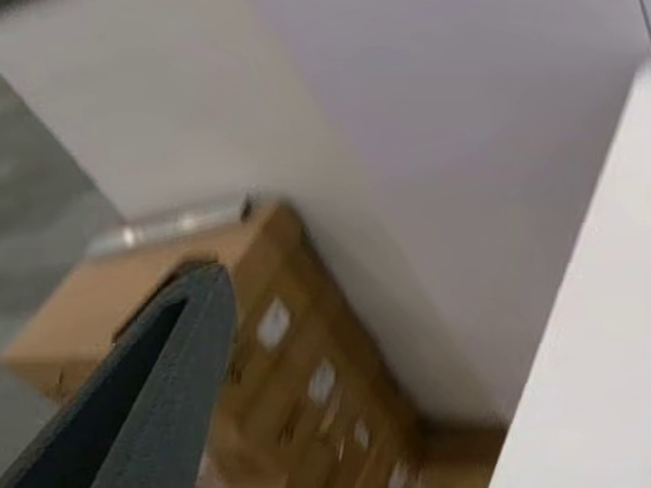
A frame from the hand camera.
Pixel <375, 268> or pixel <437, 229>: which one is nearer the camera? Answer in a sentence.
Pixel <437, 229> is closest.

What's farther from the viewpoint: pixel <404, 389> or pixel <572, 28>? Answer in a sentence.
Pixel <404, 389> sits farther back.

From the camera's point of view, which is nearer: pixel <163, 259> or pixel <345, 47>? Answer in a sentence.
The nearer one is pixel <345, 47>.

